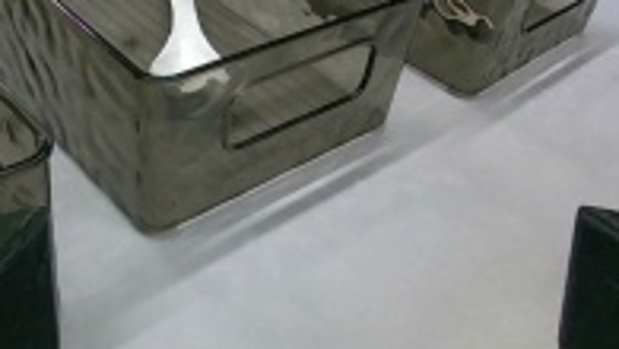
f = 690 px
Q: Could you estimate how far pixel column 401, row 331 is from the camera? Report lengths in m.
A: 0.263 m, roughly.
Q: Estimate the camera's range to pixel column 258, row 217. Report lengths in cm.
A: Depth: 29.6 cm.
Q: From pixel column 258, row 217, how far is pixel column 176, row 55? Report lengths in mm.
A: Somewhere around 107 mm.
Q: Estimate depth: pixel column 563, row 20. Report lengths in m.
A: 0.433 m, roughly.
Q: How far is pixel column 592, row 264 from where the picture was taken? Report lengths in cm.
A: Estimated at 9.3 cm.
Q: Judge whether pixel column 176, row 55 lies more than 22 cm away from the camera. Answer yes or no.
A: Yes
